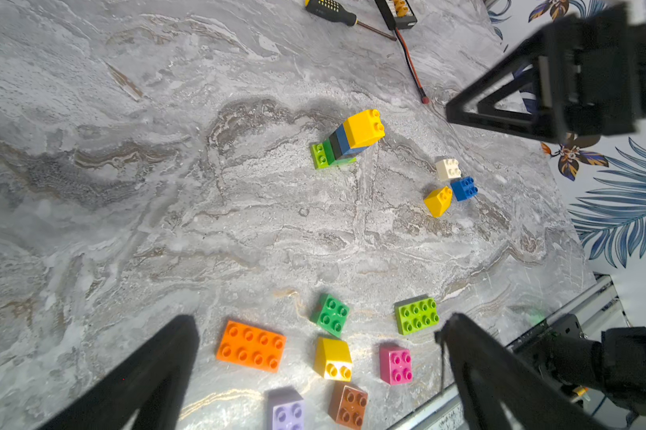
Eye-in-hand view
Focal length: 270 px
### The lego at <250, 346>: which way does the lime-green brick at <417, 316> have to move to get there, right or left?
Left.

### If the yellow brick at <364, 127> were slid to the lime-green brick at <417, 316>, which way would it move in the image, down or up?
Down.

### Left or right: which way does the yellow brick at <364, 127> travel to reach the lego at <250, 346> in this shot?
Left.

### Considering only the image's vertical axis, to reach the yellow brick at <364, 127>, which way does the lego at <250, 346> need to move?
Up.

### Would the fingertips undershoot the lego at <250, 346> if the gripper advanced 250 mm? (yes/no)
No.

